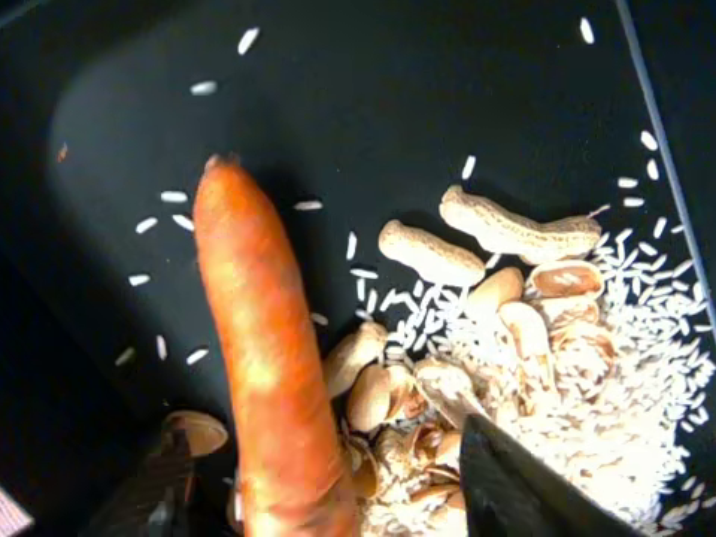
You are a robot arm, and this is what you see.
Prompt: Camera distance of the spot at (583,112), in cm?
Response: 13.3

Prompt: Estimate the distance between the camera and the carrot at (261,315). Answer in cm. If it isn't there, say n/a.
Response: 10.8

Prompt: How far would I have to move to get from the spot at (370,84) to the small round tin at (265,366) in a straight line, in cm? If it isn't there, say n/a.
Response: n/a

Prompt: The spot at (173,375) is how far from the camera, in cm?
Response: 13.2

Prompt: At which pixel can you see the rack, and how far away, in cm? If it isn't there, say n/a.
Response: n/a

